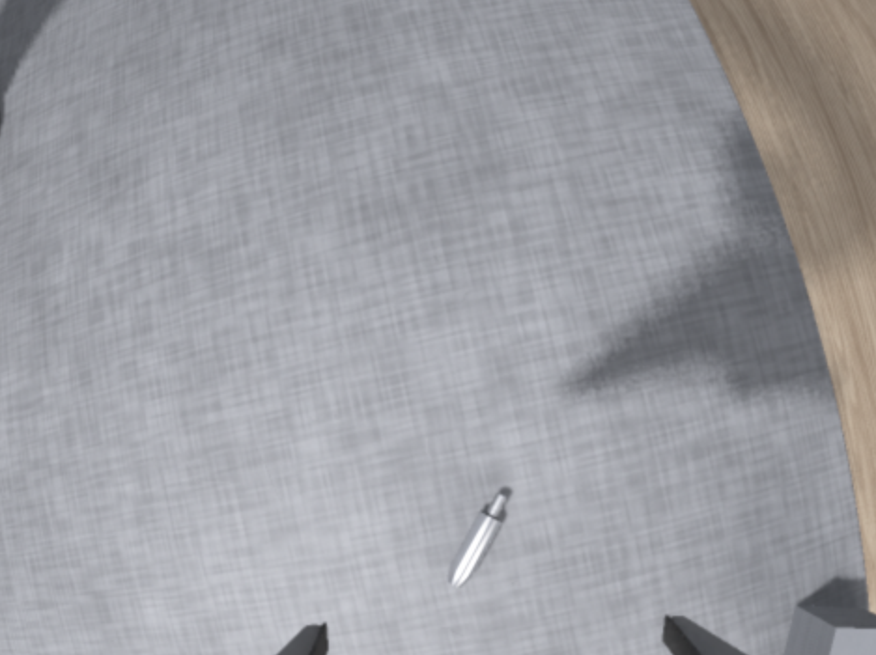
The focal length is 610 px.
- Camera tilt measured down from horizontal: 78°
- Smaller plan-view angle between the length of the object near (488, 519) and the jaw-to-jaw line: 62°
